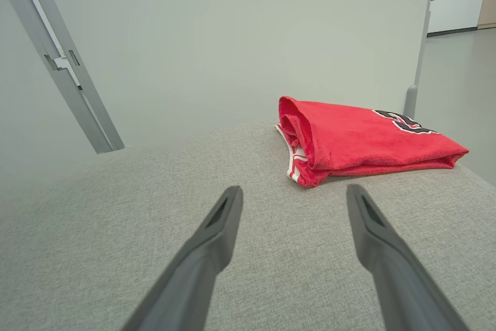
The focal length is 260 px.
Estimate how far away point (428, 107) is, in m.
1.560
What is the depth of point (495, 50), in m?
2.351
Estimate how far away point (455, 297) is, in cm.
18.6
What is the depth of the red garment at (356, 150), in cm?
32.7
